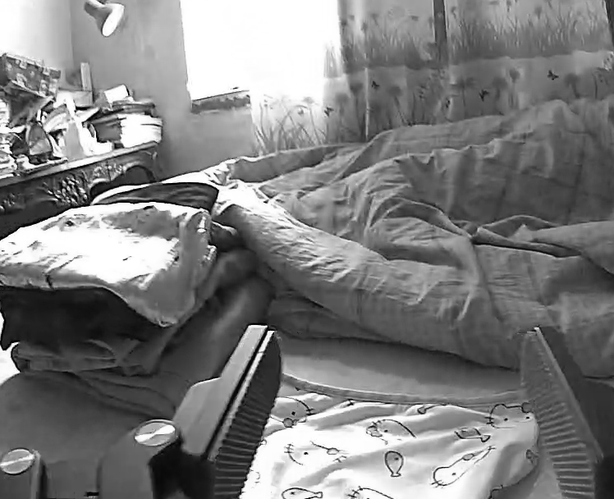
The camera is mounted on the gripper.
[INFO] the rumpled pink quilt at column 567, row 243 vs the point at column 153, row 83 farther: The point at column 153, row 83.
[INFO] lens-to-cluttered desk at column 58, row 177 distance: 139 centimetres.
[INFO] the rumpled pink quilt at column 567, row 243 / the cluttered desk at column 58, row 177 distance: 138 centimetres.
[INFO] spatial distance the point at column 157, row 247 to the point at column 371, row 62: 101 centimetres.
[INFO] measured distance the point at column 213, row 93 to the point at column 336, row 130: 51 centimetres.
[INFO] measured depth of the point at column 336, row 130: 143 centimetres.
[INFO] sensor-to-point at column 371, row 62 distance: 134 centimetres.
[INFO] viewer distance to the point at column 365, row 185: 82 centimetres.
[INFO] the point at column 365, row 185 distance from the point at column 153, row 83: 128 centimetres.
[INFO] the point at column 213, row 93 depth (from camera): 166 centimetres.
